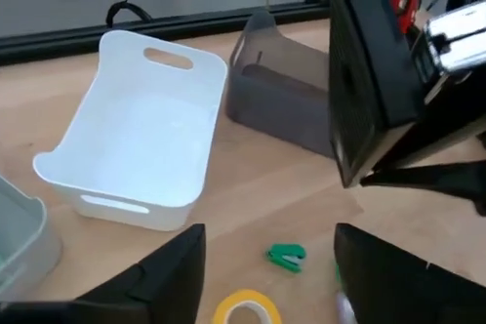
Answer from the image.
The gap from the gripper tips to the green clip is around 22.9 cm.
The fingertips would draw level with the yellow tape after a forward move of 13.9 cm.
The horizontal and vertical correction to target the yellow tape is 0.9 cm to the left and 17.3 cm down.
